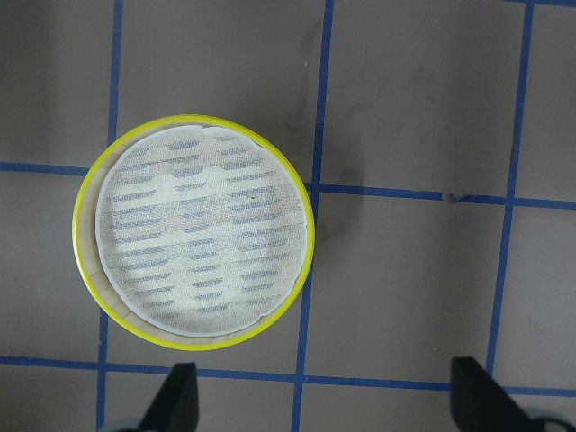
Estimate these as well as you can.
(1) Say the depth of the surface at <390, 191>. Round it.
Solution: The surface at <390, 191> lies at roughly 51cm from the camera.
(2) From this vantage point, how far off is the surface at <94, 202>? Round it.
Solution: In this image, the depth of the surface at <94, 202> is roughly 41cm.
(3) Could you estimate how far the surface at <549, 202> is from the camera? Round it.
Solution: Measured from the camera, the surface at <549, 202> is 51cm away.
